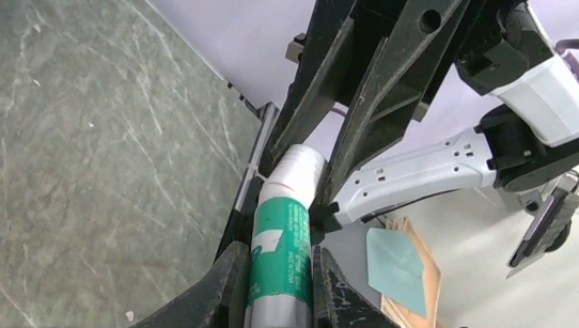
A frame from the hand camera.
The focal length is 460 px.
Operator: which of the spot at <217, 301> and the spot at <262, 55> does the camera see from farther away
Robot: spot at <262, 55>
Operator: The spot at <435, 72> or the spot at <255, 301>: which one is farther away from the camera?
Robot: spot at <435, 72>
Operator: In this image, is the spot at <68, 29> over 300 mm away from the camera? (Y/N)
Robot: Y
